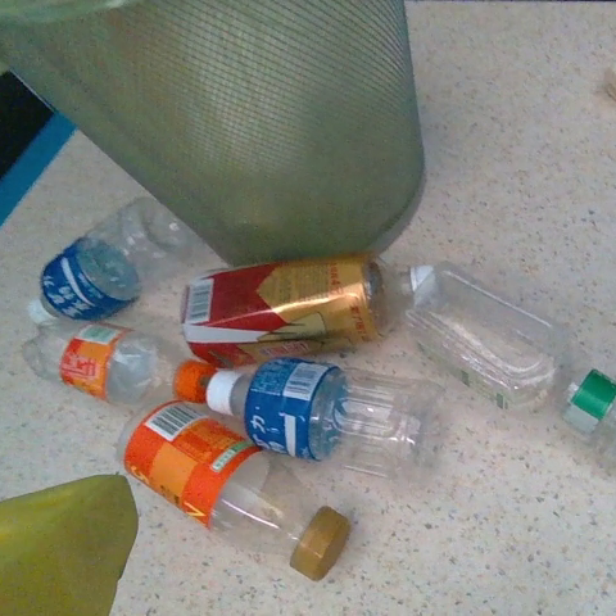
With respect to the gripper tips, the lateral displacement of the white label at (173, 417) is 134 millimeters left.
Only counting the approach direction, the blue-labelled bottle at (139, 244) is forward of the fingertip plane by 333 millimeters.
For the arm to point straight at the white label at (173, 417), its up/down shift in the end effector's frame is 136 millimeters down.
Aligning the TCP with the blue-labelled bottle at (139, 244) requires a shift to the left.
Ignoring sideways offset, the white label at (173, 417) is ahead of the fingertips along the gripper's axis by 197 millimeters.
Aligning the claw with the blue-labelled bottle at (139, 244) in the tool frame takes 200 millimeters left and 62 millimeters down.
